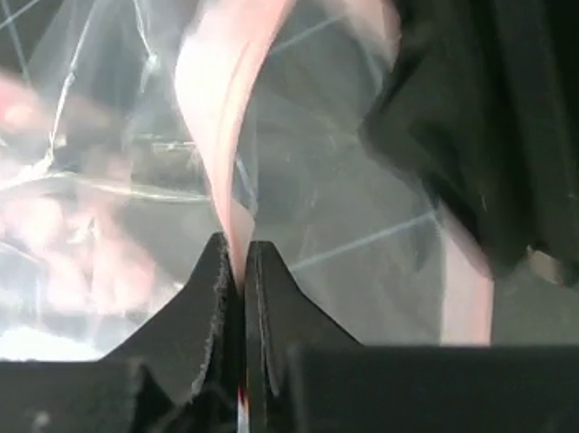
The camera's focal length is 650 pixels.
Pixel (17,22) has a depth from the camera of 405 mm.
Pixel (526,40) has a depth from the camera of 111 mm.
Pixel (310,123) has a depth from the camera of 328 mm.
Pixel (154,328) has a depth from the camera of 94 mm.
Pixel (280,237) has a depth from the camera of 340 mm.
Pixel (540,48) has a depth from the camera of 110 mm.
